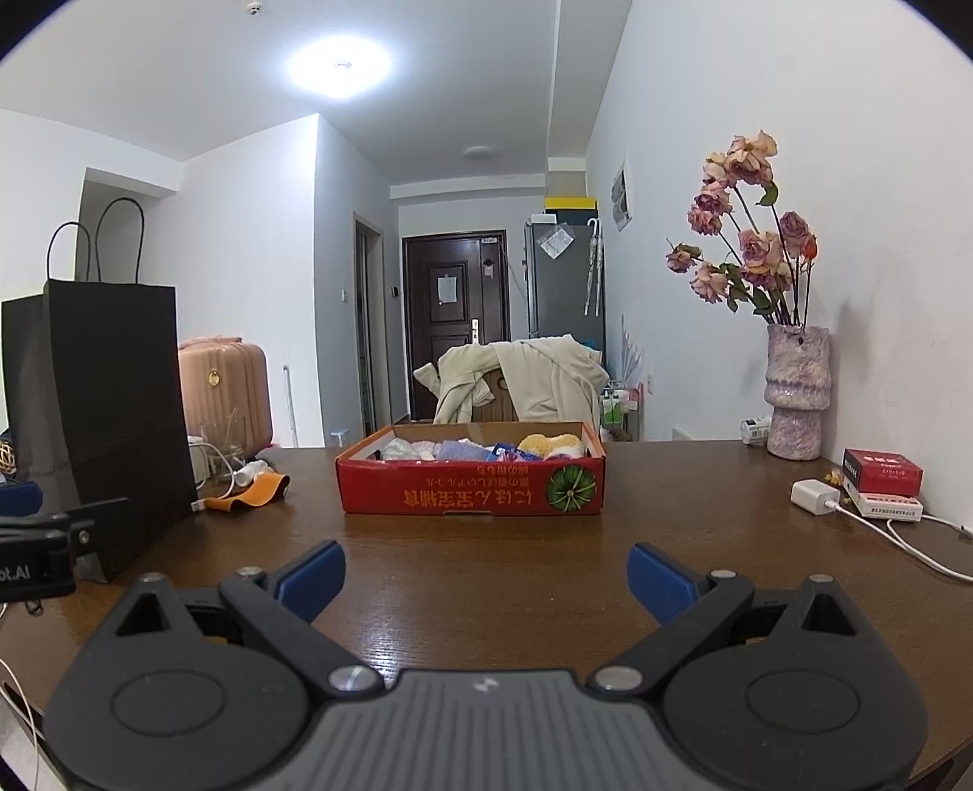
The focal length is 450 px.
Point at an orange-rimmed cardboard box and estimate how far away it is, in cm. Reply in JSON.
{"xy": [552, 487], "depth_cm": 49.7}
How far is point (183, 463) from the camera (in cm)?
51.5
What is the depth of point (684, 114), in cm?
107.8
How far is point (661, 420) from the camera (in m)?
1.791
